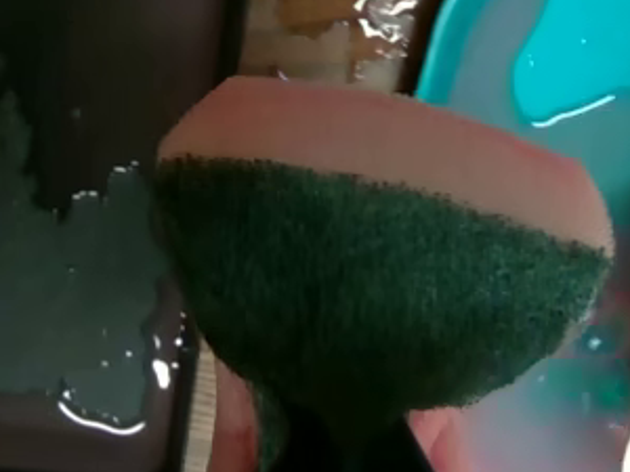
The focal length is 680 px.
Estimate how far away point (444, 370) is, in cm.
8.4
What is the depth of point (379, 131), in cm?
8.6
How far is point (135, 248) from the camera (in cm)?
23.5
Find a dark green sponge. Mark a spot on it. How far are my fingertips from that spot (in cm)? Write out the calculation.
Where the fingertips would meet: pixel (343, 442), depth ~ 9.5 cm
Dark green sponge: pixel (381, 301), depth ~ 8.2 cm
Ahead = object depth - fingertip depth = 8.2 - 9.5 = -1.3 cm
Right of the fingertips ~ 0.5 cm
Down from the fingertips ~ -2.2 cm
Distance = sqrt(ahead**2 + right**2 + down**2) = sqrt((-1.3)**2 + 0.5**2 + (-2.2)**2) = 2.6 cm
